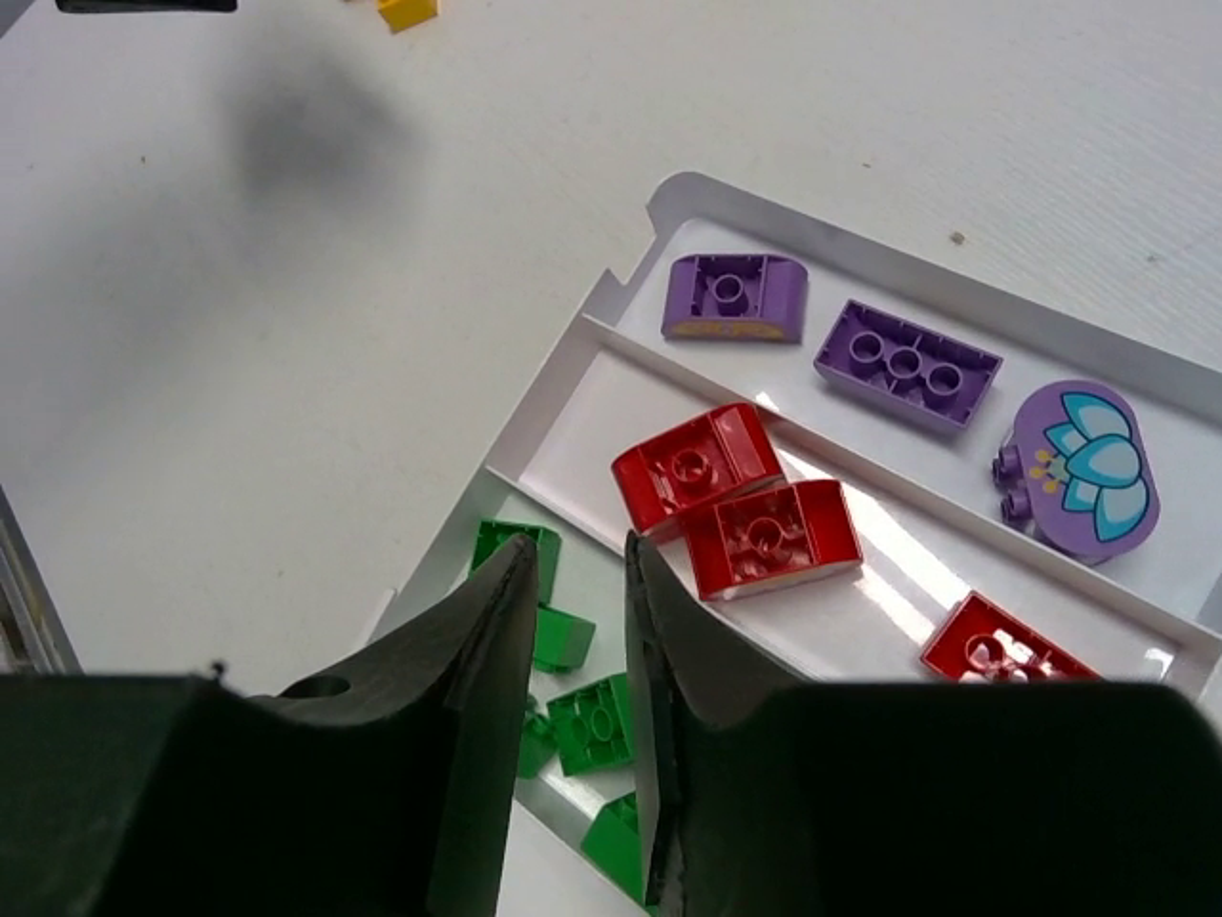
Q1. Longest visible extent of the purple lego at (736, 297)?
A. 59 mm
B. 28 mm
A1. A. 59 mm

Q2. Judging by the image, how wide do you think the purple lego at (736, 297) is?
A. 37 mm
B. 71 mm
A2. A. 37 mm

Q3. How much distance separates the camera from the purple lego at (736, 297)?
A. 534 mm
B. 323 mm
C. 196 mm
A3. B. 323 mm

